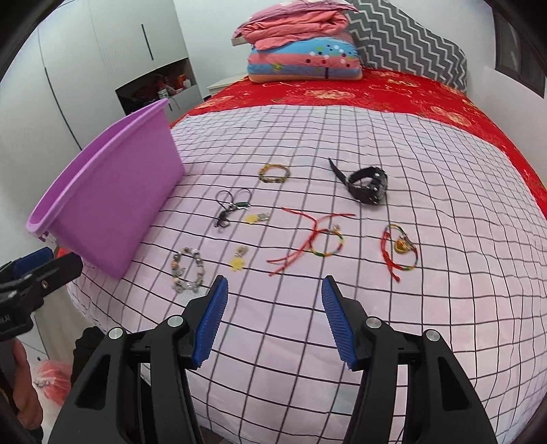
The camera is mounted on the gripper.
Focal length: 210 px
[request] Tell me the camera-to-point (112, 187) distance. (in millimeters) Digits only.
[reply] 252
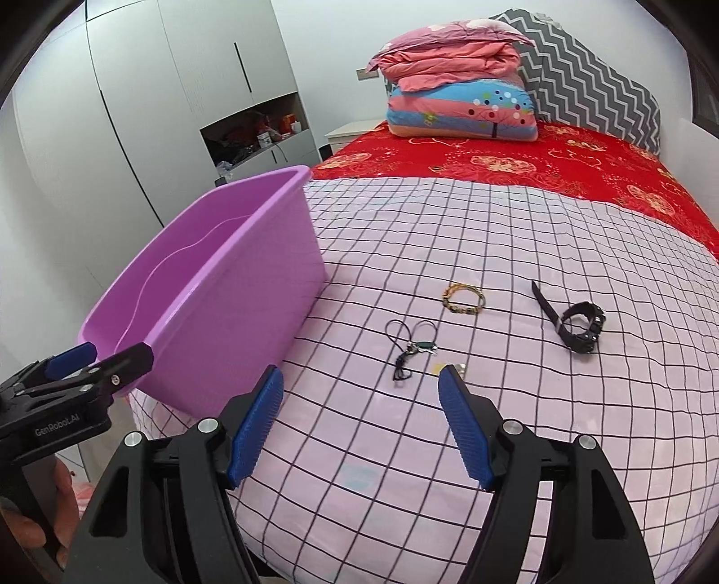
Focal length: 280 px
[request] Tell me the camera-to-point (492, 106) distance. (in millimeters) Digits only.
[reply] 745
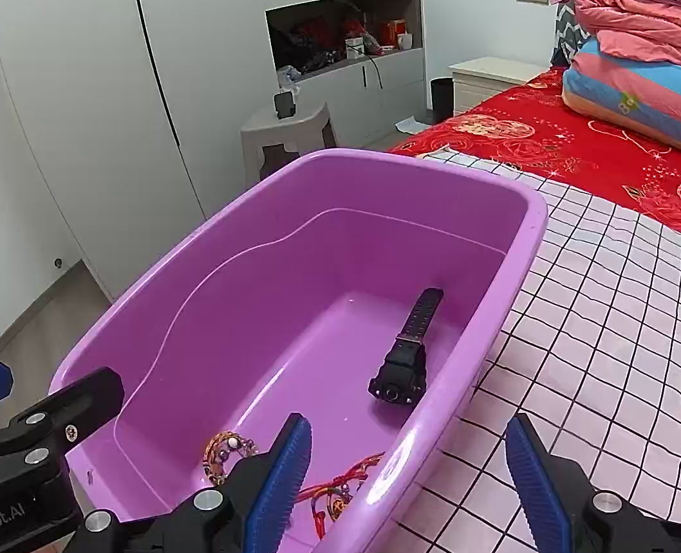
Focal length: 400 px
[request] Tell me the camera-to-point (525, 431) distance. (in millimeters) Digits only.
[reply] 99
